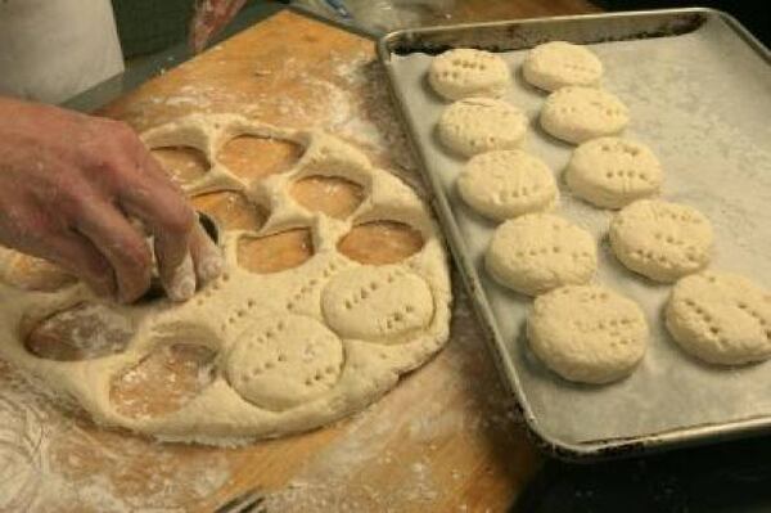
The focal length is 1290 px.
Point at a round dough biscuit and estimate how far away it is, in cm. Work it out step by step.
Location: (284, 361)
Opposite edges: (226, 373), (342, 350)
Span in pixels = sqrt((342 - 226)**2 + (373 - 350)**2) = 118 px
Actual span ~ 7.0 cm
Depth = focal length * actual span / span in pixels = 1290 * 7.0 / 118 = 76.5 cm
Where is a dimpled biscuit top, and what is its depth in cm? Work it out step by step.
Location: (540, 253)
Opposite edges: (486, 255), (595, 253)
Span in pixels = sqrt((595 - 486)**2 + (255 - 253)**2) = 109 px
Actual span ~ 7.0 cm
Depth = focal length * actual span / span in pixels = 1290 * 7.0 / 109 = 82.8 cm
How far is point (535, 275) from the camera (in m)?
0.81
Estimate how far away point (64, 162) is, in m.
0.72
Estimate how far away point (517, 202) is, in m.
0.87
